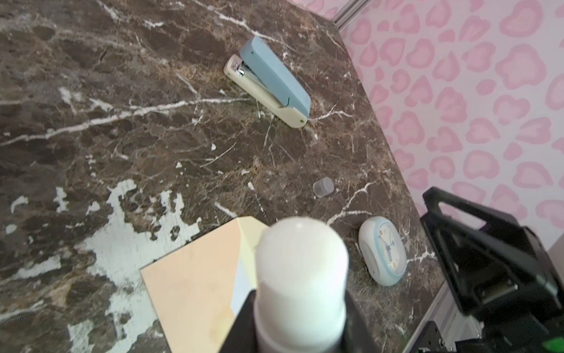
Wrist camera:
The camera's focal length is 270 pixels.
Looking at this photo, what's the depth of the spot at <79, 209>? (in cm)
about 24.3 cm
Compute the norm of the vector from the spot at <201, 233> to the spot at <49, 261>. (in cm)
about 12.2 cm
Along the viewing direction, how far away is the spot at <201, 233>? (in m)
about 0.302 m
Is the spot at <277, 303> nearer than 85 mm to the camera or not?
yes
